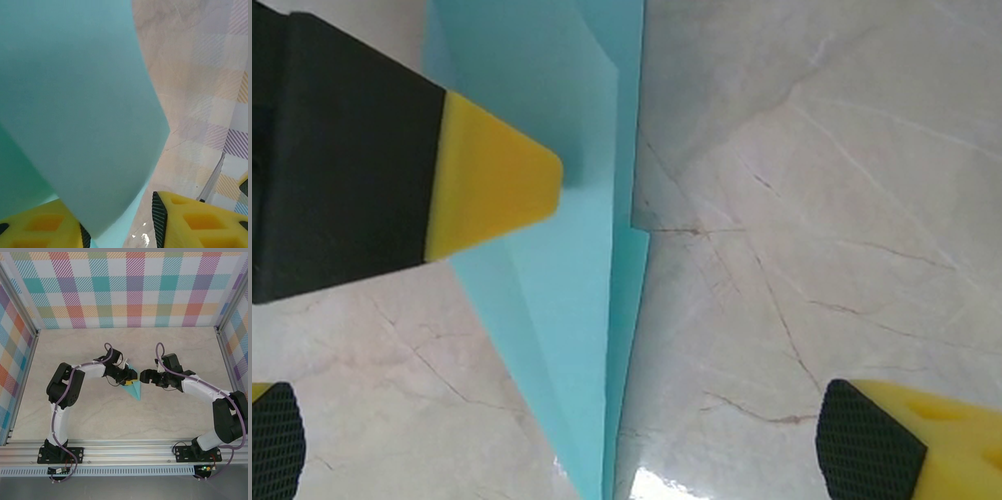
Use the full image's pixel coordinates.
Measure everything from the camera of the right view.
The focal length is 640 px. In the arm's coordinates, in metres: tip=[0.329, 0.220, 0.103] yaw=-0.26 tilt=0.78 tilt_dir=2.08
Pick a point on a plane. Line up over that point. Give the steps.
Plane: at (567, 269)
Going straight down, the gripper lands at: (756, 326)
Gap right in the picture ≈ -0.049 m
Gap up in the picture ≈ 0.014 m
Picture right, in the arm's axes = (cos(yaw), sin(yaw)) = (cos(-0.26), sin(-0.26)) = (0.966, -0.257)
Picture up, in the arm's axes = (-sin(yaw), cos(yaw)) = (0.257, 0.966)
Move = gap right * picture right + gap up * picture up = -0.049 * (0.966, -0.257) + 0.014 * (0.257, 0.966) = (-0.044, 0.026) m
Goal = tip + move = (0.329, 0.220) + (-0.044, 0.026) = (0.285, 0.246) m
Distance to move = sqrt((-0.044)^2 + 0.026^2) = 0.051 m
Lined up already (within 0.02 m)? 0.051 >= 0.02, so no
